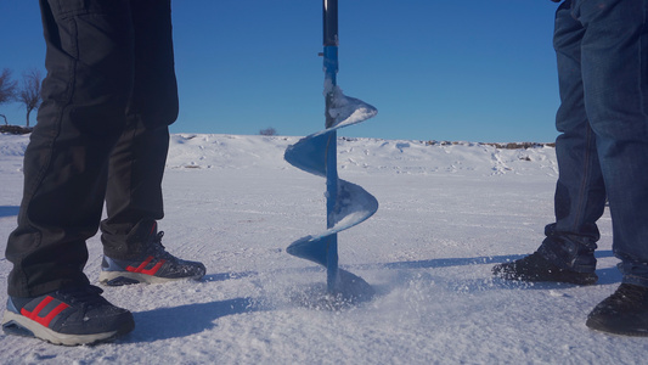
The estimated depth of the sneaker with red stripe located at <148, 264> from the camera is 5 feet.
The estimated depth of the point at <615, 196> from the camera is 4 feet.
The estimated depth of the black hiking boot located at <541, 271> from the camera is 5 feet.
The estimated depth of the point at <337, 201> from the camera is 4 feet.
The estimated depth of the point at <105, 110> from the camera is 4 feet.
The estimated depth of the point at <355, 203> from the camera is 4 feet.
